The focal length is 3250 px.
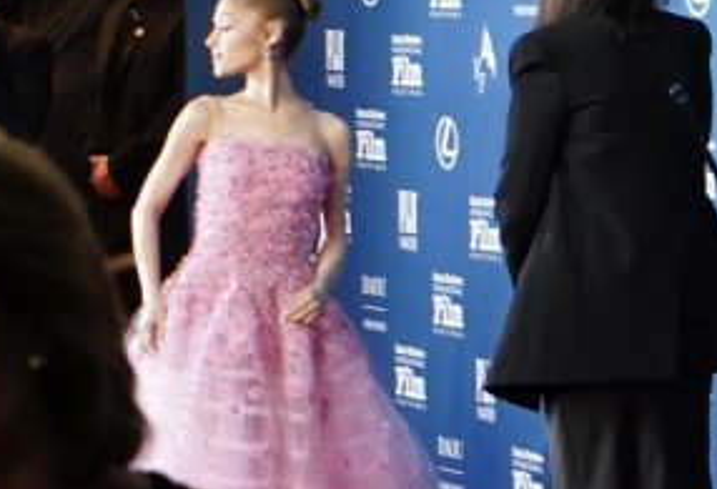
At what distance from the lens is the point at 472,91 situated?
877cm

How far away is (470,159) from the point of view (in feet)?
28.8

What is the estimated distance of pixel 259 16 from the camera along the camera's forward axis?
8.46m

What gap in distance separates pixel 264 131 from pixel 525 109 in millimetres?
1564

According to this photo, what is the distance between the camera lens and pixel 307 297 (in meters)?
8.43

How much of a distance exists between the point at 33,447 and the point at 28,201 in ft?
0.74

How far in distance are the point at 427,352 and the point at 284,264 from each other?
29.1 inches

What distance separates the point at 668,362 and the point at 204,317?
6.48ft

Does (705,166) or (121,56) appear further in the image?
(121,56)

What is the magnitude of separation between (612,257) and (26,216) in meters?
4.05

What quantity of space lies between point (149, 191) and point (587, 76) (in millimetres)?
1941

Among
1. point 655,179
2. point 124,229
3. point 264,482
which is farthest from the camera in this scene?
point 124,229

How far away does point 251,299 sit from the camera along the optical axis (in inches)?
334

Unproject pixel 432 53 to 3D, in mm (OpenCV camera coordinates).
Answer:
(203, -523, 8934)

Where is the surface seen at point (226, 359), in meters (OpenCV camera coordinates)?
(-0.34, 0.30, 8.45)

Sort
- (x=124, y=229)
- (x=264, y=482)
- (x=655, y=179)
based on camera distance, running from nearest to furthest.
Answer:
(x=655, y=179), (x=264, y=482), (x=124, y=229)

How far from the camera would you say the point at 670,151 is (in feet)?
22.7

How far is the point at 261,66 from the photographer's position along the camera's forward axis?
8486 mm

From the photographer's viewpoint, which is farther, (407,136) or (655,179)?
(407,136)

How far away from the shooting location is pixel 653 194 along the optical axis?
6900 mm

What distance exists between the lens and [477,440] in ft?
29.3

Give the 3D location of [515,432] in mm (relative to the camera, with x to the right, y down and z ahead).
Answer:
(420, 505, 8743)
